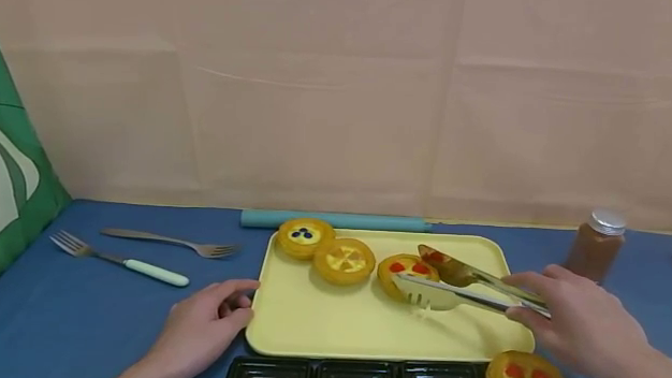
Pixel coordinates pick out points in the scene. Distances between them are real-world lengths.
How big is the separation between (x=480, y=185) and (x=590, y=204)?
0.172 meters

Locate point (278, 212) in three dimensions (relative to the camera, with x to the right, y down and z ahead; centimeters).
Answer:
(-7.9, 3.6, 72.5)

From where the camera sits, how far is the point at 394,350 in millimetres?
538

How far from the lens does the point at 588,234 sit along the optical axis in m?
0.619

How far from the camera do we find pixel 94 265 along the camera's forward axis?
2.132 ft

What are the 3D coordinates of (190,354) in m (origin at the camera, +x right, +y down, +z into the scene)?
(-0.125, 0.160, 0.468)

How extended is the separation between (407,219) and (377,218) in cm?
4.4

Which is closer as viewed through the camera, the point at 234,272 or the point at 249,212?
the point at 234,272

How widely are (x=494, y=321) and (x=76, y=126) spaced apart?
0.576m

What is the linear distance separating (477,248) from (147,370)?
425 millimetres

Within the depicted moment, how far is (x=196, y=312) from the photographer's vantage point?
505 millimetres

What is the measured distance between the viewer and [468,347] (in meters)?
0.546

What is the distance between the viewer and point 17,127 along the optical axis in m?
0.638

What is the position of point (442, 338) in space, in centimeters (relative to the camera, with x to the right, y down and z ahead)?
(11.7, 18.1, 55.7)

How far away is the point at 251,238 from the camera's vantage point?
2.279 ft

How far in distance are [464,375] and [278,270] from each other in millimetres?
255

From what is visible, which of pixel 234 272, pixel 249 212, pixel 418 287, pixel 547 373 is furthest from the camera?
pixel 249 212

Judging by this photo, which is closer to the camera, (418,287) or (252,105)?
(418,287)

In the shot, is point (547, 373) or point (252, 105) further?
point (252, 105)

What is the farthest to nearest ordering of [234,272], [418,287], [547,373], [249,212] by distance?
[249,212], [234,272], [418,287], [547,373]

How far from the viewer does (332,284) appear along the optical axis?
62.0 cm

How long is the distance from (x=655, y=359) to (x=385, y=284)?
0.946ft

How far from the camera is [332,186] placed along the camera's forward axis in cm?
73.0
